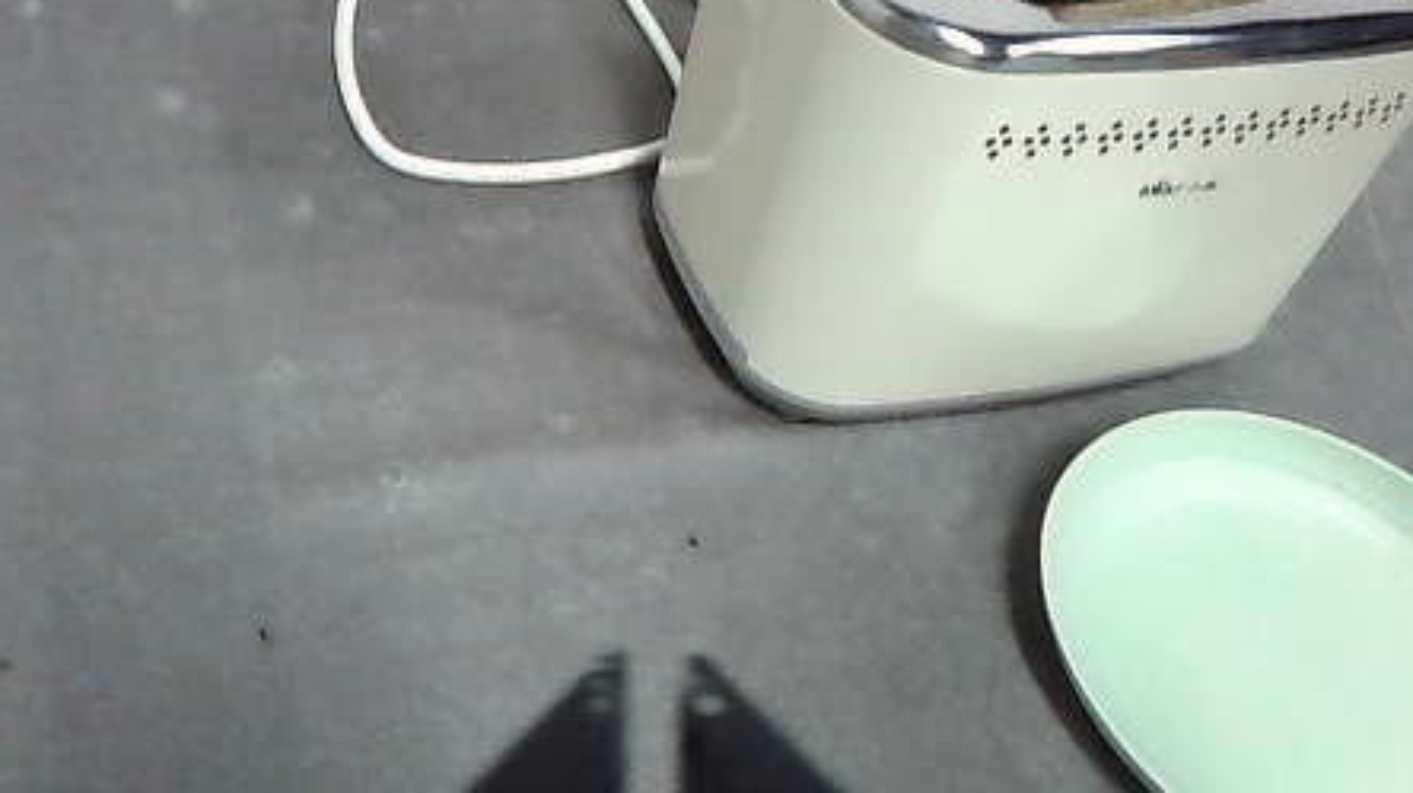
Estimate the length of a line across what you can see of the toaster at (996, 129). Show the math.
Real size: about 24.4 cm
Edge pixels: (681, 81), (1364, 186)
Apparent size = sqrt((1364 - 681)^2 + (186 - 81)^2) = 691 px
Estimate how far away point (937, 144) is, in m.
0.430
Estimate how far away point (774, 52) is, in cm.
46.4
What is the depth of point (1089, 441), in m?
0.563
